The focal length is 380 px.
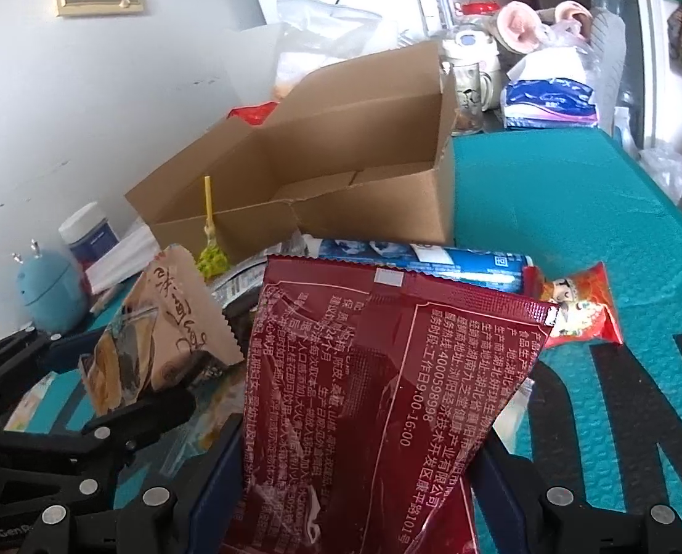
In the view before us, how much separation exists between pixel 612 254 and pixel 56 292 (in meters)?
0.557

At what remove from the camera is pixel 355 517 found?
0.091 m

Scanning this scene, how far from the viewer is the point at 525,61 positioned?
428 mm

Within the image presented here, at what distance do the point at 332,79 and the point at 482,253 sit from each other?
414 millimetres

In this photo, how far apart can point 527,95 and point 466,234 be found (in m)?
0.313

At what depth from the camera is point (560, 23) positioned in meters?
0.431

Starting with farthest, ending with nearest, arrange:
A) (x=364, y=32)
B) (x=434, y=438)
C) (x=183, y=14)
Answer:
(x=183, y=14) → (x=364, y=32) → (x=434, y=438)

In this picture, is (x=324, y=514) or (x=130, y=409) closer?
(x=324, y=514)

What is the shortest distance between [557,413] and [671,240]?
19.7cm

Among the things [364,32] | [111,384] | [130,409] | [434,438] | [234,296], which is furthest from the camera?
[364,32]

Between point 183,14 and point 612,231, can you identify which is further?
point 183,14

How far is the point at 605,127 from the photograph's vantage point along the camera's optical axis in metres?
0.500

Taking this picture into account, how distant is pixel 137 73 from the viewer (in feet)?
2.032

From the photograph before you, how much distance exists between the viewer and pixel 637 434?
0.130 metres

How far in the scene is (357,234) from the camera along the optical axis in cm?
24.0

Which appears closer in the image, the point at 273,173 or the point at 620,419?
the point at 620,419

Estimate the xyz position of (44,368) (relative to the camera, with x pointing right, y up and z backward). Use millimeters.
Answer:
(-162, -44, -156)

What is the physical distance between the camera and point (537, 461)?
141 mm

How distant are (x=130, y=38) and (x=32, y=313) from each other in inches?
23.25

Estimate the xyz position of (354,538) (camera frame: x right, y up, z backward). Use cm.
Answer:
(0.3, -7.4, -9.0)

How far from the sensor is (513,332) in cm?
9.3

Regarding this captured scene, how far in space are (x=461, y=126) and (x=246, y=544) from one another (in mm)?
547

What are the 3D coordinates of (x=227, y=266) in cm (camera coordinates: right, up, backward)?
(-7.9, 0.9, -25.9)
